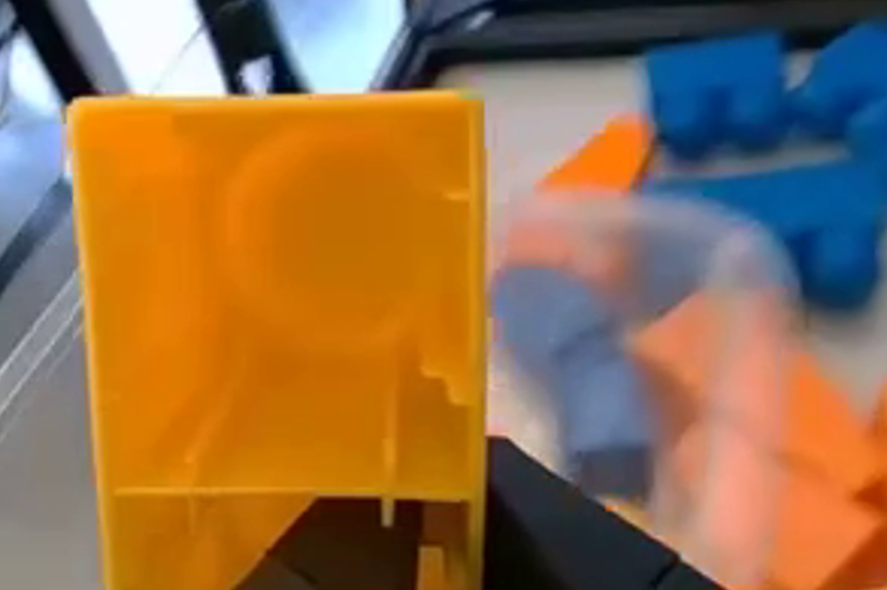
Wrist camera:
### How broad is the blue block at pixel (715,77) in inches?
Roughly 2.3 inches

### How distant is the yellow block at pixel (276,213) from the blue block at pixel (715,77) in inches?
Roughly 17.2 inches

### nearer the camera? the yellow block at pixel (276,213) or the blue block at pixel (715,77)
The yellow block

